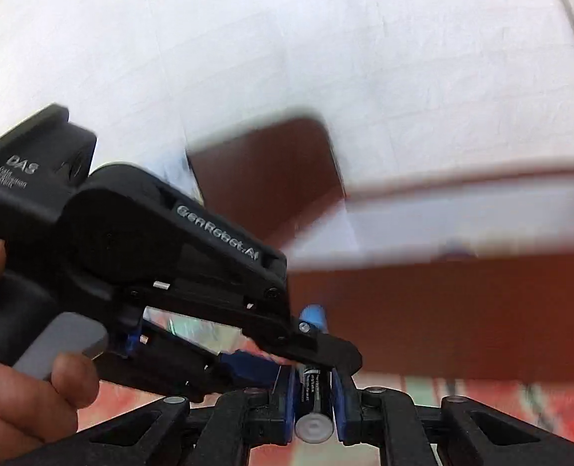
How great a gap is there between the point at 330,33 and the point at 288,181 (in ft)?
0.794

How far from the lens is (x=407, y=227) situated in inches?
15.72

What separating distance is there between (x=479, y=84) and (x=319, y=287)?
44.4 cm

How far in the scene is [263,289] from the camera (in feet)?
0.428

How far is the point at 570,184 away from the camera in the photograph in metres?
0.279

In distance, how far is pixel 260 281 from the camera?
5.07 inches

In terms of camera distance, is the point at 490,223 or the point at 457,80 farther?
the point at 457,80

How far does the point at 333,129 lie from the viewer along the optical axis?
0.539 m

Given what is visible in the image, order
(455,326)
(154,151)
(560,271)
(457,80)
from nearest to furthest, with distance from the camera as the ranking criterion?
(560,271) < (455,326) < (457,80) < (154,151)

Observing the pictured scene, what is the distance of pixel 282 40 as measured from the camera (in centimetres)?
51.9

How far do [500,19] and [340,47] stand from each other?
0.274 metres

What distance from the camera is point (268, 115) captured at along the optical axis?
547 mm

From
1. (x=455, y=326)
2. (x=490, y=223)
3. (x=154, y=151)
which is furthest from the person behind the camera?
(x=154, y=151)

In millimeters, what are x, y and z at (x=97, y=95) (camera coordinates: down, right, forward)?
(-256, -340, 573)

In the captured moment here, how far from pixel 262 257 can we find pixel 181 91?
51.0 centimetres

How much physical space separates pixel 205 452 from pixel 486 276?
19.2cm

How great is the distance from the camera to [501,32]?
0.463 meters

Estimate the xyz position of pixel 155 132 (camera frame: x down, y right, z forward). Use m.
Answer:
(-0.171, -0.217, 0.574)

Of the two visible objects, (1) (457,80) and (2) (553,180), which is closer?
(2) (553,180)

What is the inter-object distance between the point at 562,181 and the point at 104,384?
562 mm

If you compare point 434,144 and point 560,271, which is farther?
point 434,144

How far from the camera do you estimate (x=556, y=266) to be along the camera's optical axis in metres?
0.168

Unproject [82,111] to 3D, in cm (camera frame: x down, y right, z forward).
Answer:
(-23.3, -37.5, 58.3)
